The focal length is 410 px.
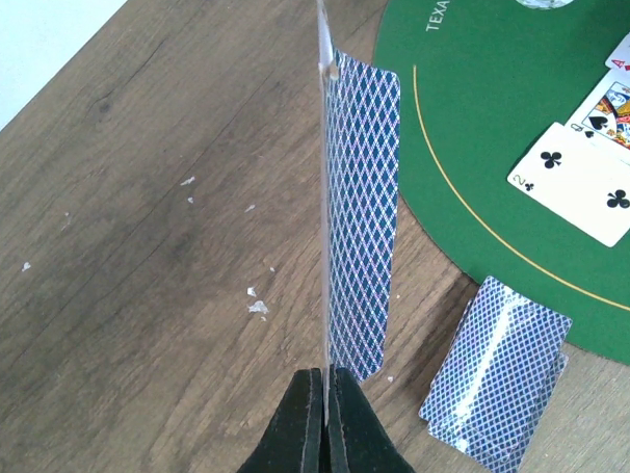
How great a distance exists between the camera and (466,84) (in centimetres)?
33.7

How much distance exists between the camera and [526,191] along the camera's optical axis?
300mm

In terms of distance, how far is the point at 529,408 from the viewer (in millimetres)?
243

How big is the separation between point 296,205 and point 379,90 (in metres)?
0.247

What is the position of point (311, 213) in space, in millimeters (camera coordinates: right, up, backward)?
(-3, 19, -341)

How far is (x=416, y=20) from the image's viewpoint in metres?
0.366

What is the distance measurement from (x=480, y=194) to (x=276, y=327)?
0.189 metres

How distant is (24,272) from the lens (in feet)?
1.301

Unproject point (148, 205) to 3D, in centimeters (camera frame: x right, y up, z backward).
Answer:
(-15.6, 2.9, -38.3)

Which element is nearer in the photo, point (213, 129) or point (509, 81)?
point (509, 81)

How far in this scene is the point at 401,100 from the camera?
1.140ft

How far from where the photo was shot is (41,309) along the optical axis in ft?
1.246

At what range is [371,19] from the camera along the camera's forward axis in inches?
15.01

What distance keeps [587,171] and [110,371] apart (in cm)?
41.0

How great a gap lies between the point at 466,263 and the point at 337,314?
0.715 ft

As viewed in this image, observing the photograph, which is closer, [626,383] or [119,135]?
[626,383]

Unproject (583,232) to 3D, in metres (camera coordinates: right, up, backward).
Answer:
(0.191, 0.003, -0.284)

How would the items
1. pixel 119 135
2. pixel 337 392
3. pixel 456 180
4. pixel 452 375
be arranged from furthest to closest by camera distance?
pixel 119 135 > pixel 456 180 > pixel 452 375 > pixel 337 392

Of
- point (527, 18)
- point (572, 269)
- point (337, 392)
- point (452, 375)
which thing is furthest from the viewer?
point (527, 18)

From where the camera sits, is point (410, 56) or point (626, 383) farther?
point (410, 56)

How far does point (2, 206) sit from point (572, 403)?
54.3cm

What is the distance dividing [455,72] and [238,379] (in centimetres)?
30.9

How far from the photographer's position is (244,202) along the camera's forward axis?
35.9 cm
